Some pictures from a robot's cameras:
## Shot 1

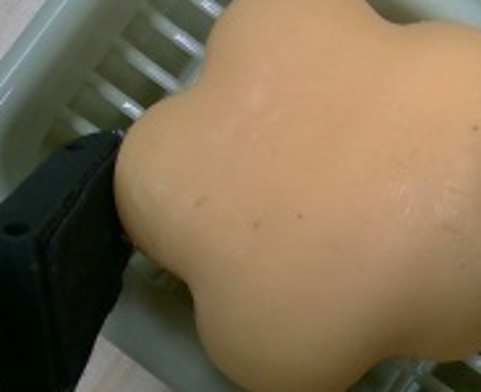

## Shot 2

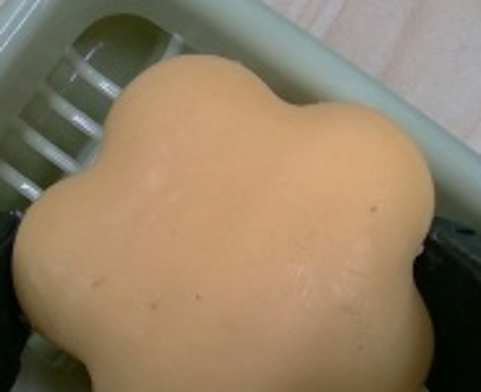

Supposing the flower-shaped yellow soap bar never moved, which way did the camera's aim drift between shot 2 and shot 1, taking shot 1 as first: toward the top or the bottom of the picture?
The top
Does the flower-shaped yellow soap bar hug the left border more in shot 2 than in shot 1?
Yes
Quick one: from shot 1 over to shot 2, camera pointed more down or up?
Up
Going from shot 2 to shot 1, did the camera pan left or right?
Left
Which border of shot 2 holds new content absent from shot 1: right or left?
Right
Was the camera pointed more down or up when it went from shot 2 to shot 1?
Down
